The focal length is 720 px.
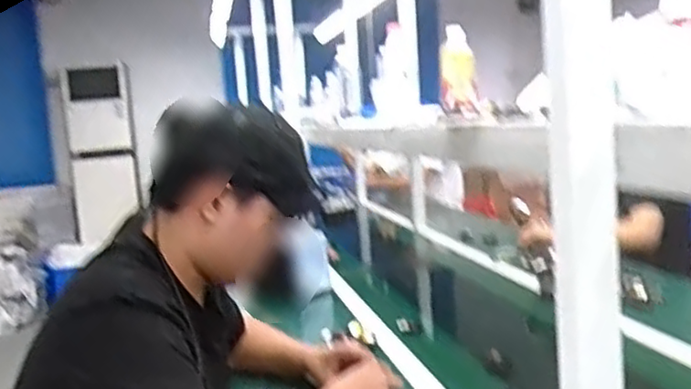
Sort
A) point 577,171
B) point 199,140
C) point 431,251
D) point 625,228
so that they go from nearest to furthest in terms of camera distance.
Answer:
point 577,171
point 199,140
point 625,228
point 431,251

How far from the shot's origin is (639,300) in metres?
1.467

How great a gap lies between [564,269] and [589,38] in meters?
0.195

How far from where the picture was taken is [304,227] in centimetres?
155.6

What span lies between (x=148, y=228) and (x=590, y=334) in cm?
59.1

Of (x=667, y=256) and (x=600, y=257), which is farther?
(x=667, y=256)

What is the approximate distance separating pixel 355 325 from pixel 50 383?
620mm

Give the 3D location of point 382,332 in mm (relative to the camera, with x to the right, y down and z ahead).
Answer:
(71, 264, 1373)

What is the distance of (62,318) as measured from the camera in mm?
871

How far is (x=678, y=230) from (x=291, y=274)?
1.168 meters

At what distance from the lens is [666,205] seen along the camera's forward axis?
2.016 metres

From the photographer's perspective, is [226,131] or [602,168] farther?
[226,131]

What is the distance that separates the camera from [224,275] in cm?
105.8

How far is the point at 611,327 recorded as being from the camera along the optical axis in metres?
0.615

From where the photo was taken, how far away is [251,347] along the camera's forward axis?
1.263 meters

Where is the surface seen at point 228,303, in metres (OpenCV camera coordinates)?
(-0.185, 0.172, 1.137)

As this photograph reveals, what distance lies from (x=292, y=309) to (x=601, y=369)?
1.066 metres

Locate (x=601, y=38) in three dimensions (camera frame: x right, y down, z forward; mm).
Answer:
(211, -128, 592)

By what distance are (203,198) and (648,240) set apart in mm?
1375

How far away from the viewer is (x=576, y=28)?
57.5 cm

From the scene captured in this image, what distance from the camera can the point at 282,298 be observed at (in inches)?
63.49

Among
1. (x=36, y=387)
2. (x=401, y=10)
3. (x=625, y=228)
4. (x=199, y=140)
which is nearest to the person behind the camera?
(x=36, y=387)

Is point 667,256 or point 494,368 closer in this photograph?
point 494,368
